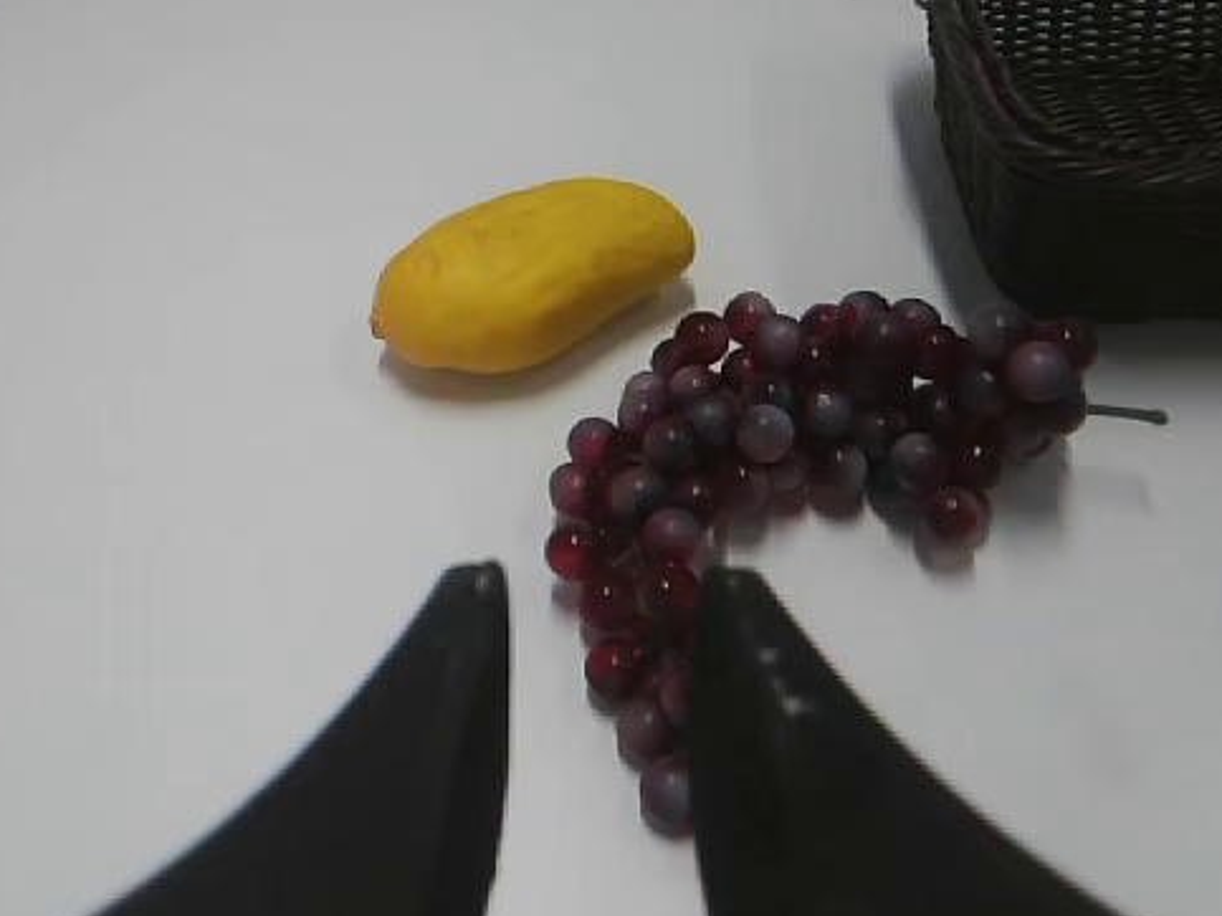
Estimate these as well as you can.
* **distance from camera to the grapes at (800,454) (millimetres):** 401
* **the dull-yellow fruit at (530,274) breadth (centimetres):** 6.0
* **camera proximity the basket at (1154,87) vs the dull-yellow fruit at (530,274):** dull-yellow fruit
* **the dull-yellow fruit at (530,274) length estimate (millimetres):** 116
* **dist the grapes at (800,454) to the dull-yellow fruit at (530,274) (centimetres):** 10.7
